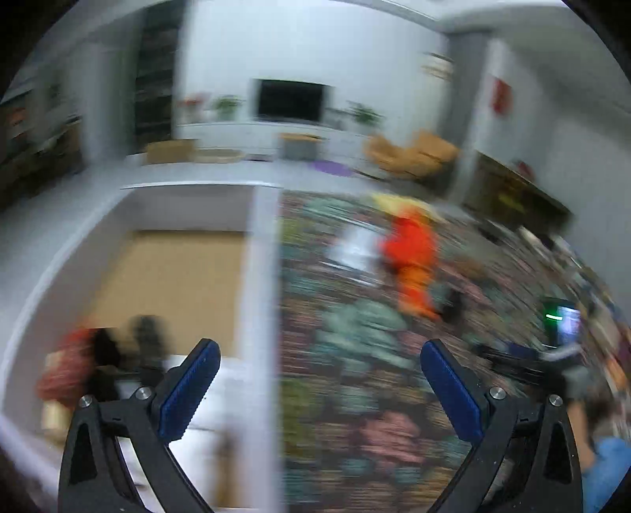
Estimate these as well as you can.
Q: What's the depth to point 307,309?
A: Its depth is about 32.4 centimeters.
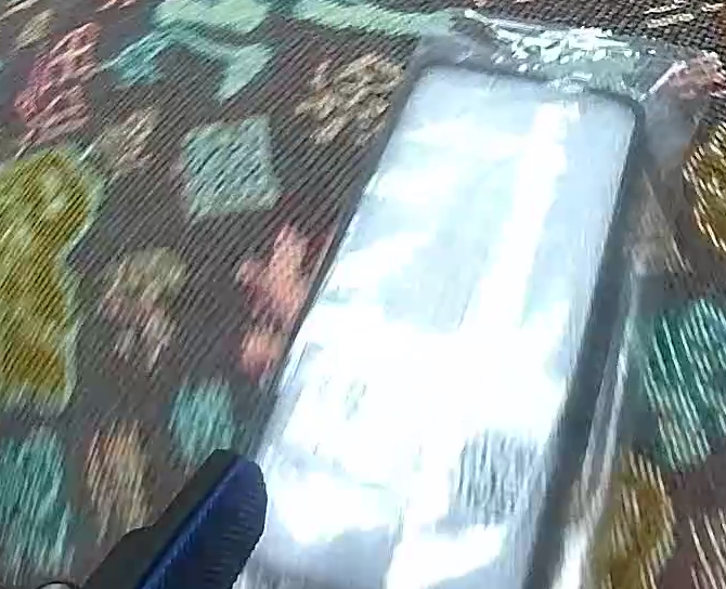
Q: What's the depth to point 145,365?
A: Its depth is about 19.4 centimeters.
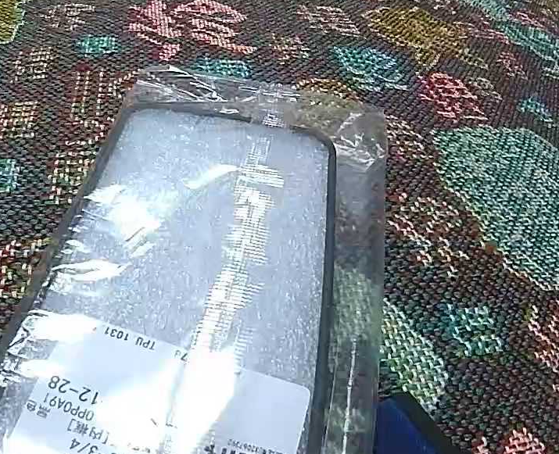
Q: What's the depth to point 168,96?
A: Its depth is about 17.2 centimeters.
